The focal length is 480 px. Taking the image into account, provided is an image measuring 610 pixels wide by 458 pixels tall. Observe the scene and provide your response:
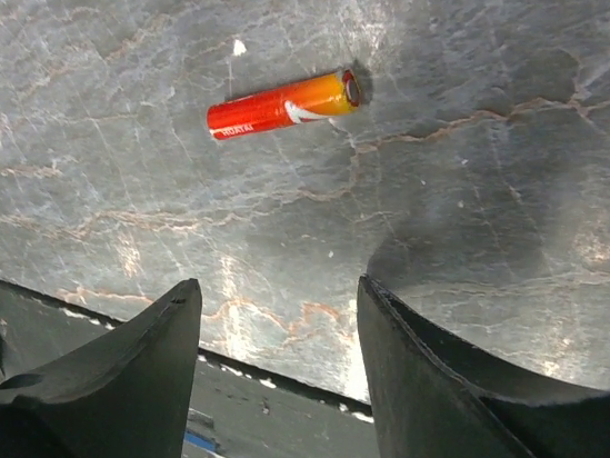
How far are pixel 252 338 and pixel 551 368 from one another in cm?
10.3

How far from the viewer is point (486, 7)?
104 millimetres

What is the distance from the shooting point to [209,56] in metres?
0.136

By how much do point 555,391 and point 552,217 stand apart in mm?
66

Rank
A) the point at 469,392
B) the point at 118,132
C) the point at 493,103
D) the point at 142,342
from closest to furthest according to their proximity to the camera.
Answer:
the point at 469,392, the point at 142,342, the point at 493,103, the point at 118,132

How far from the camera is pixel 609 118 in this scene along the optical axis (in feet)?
0.343

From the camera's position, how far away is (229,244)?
0.168m

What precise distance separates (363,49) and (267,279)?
84mm

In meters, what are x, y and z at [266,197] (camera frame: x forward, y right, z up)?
(0.152, -0.012, 0.010)

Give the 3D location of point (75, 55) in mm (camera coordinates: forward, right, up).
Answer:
(156, -77, 58)

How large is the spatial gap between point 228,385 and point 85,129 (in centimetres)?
12.0

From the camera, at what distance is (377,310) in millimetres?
118

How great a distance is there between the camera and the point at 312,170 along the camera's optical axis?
0.459ft

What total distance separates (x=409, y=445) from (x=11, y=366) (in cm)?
29.0

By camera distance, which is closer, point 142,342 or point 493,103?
point 142,342

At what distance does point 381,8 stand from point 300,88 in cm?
2.7

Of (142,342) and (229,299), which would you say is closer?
(142,342)

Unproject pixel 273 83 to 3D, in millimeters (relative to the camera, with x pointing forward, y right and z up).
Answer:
(132, -9, 40)

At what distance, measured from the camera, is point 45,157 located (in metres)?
0.187

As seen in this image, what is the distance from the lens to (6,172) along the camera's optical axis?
0.665 feet

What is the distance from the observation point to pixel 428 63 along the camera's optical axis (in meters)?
0.114

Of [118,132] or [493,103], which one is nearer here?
[493,103]

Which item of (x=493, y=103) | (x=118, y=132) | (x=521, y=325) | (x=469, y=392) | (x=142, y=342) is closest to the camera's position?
(x=469, y=392)
